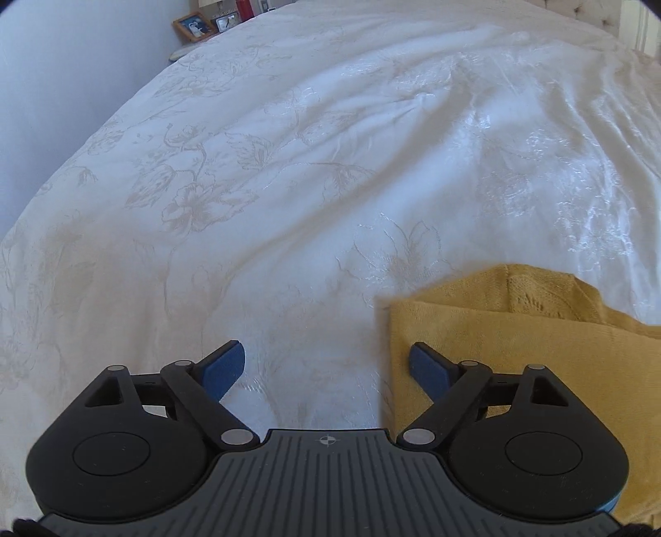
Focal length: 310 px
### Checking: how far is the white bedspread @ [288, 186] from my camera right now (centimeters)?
about 22.5 centimeters

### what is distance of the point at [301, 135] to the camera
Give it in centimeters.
about 25.7 centimeters

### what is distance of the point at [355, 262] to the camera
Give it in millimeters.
about 180 millimeters

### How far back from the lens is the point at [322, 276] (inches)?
about 7.0 inches

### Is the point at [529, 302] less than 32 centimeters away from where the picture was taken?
yes

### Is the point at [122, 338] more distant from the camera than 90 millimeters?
yes

